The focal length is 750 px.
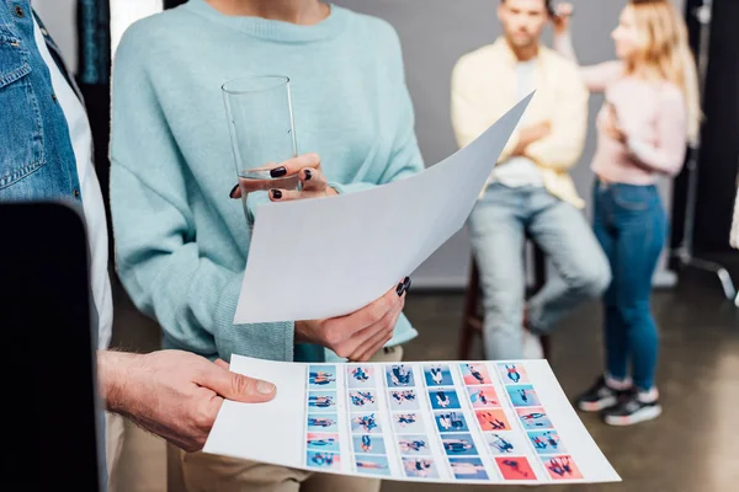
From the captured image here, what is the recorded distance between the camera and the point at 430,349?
352cm

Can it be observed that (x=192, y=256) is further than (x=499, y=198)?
No

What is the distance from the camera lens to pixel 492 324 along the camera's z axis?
99.7 inches

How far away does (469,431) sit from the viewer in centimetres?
69

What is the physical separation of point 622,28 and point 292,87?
87.5 inches

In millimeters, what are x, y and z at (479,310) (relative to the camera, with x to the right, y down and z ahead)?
(622, 365, 4258)

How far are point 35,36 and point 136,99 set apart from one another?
15cm

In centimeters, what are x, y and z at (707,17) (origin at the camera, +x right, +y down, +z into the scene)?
(194, -131, 434)

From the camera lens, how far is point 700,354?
3473 millimetres

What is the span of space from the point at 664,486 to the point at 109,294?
2067 mm

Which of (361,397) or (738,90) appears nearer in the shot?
(361,397)

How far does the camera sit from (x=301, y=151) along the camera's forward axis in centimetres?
105

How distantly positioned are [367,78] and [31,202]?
85cm

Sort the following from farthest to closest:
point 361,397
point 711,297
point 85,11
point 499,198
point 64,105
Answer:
point 711,297 → point 85,11 → point 499,198 → point 64,105 → point 361,397

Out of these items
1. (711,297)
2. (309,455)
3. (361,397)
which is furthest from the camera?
(711,297)

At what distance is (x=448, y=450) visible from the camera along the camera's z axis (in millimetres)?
656

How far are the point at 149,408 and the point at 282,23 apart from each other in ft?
1.90

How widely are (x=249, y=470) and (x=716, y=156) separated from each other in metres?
4.45

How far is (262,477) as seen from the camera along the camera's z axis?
3.40 feet

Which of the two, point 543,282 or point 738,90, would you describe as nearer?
point 543,282

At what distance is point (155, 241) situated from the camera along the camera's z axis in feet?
3.19

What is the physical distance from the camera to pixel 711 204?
4758mm

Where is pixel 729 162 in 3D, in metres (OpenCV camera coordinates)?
(2.26, -0.52, 4.73)
